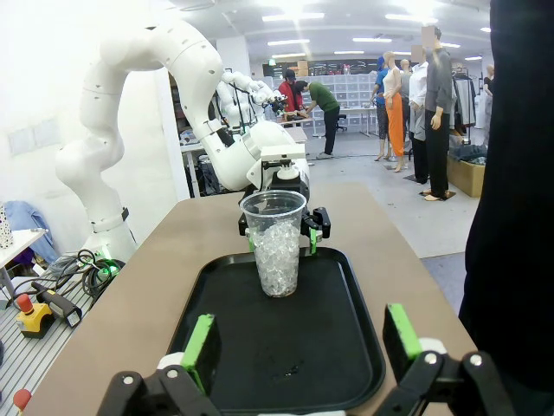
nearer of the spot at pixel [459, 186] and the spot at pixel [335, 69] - the spot at pixel [459, 186]
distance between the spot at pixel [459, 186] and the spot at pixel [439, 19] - 11.5 ft
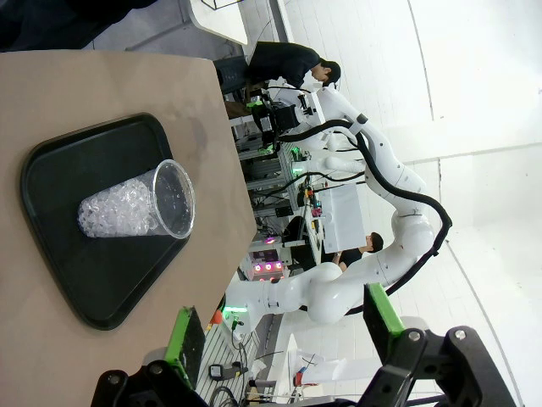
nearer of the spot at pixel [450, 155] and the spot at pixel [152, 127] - the spot at pixel [152, 127]
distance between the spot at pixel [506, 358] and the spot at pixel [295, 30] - 13.9 ft
